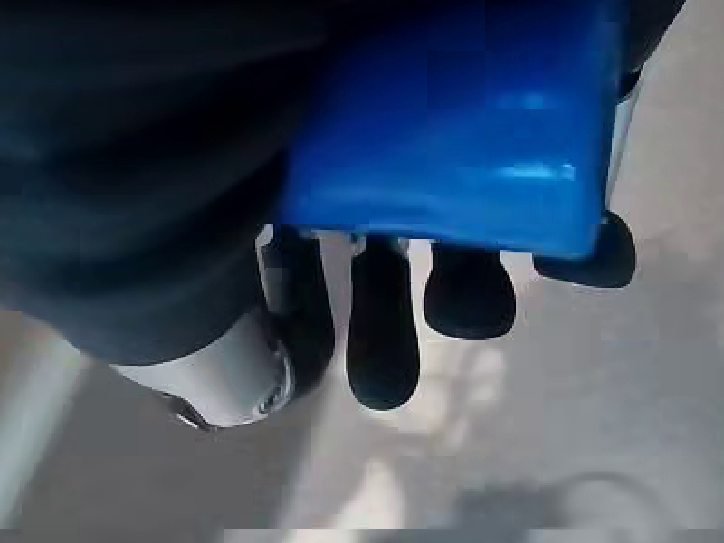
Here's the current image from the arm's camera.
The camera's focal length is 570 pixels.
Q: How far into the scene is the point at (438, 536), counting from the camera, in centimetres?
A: 41.3 centimetres from the camera.
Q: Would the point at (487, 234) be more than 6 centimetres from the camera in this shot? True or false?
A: true
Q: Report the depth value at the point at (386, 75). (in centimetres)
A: That's 8.2 centimetres.
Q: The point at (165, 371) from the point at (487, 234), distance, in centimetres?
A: Roughly 5.8 centimetres.
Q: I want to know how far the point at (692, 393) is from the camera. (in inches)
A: Roughly 16.7 inches from the viewpoint.
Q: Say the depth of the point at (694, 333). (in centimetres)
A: The point at (694, 333) sits about 44.7 centimetres away.
